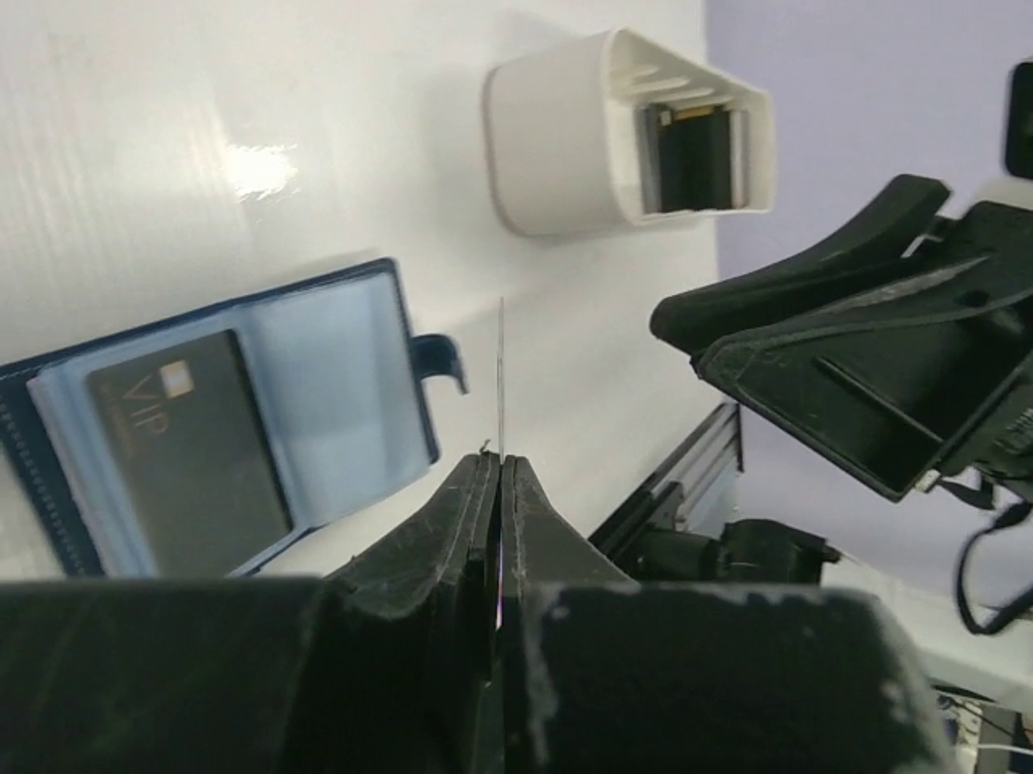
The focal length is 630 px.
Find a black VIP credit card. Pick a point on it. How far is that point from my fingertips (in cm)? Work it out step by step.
Where the fingertips would meet: pixel (504, 462), depth ≈ 15.0 cm
Black VIP credit card: pixel (178, 411), depth ≈ 21.3 cm
Ahead = object depth - fingertip depth = 21.3 - 15.0 = 6.3 cm
Right of the fingertips ≈ -11.3 cm
Down from the fingertips ≈ -1.0 cm
Total distance = √(ahead² + right² + down²) = √(6.3² + (-11.3)² + (-1.0)²) = 13.0 cm
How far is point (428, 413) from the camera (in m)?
0.296
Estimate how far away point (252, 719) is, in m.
0.030
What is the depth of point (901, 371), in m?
0.198
